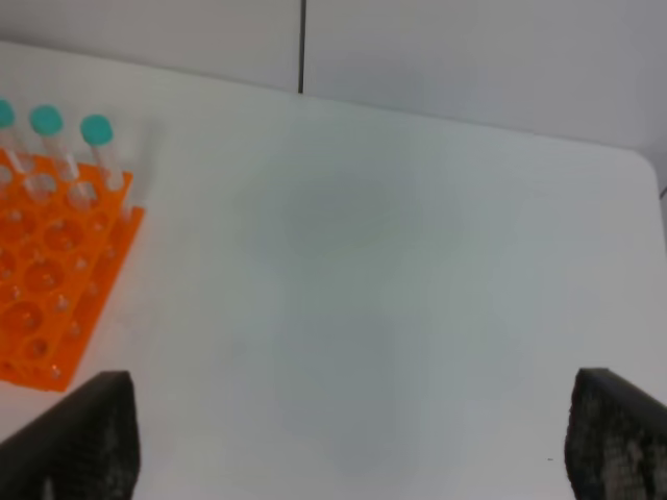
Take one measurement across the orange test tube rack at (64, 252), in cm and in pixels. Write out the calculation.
True span ≈ 14.1 cm
Edge pixels: (38, 387), (71, 203)
Span in pixels = √((71 - 38)² + (387 - 203)²) = 187 px
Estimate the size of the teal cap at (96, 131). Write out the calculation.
True span ≈ 2.2 cm
Edge pixels: (91, 116), (101, 145)
Span in pixels = √((101 - 91)² + (145 - 116)²) = 31 px
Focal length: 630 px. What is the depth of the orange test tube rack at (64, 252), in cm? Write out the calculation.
Depth = focal length · true span / span in pixels = 630 · 14.1 / 187 = 47.5 cm
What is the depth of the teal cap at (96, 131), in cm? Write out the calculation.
Depth = focal length · true span / span in pixels = 630 · 2.2 / 31 = 44.7 cm
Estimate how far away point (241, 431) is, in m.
0.462
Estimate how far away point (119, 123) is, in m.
0.609
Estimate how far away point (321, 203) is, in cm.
58.3
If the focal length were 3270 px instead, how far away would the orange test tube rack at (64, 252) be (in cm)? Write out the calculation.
Depth = focal length · true span / span in pixels = 3270 · 14.1 / 187 = 246.6 cm
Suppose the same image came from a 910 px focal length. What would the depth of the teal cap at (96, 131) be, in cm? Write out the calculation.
Depth = focal length · true span / span in pixels = 910 · 2.2 / 31 = 64.6 cm
